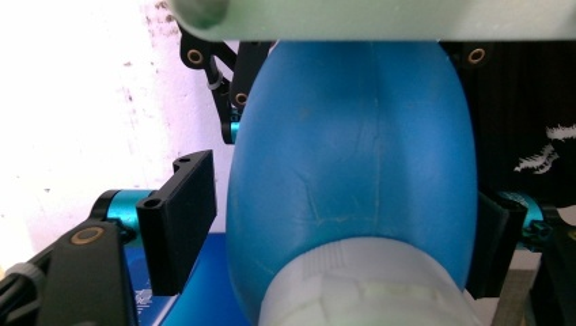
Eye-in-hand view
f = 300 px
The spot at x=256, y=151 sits 6 cm from the camera.
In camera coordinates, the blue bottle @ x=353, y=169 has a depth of 6 cm.
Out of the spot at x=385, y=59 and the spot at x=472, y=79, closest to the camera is the spot at x=385, y=59.
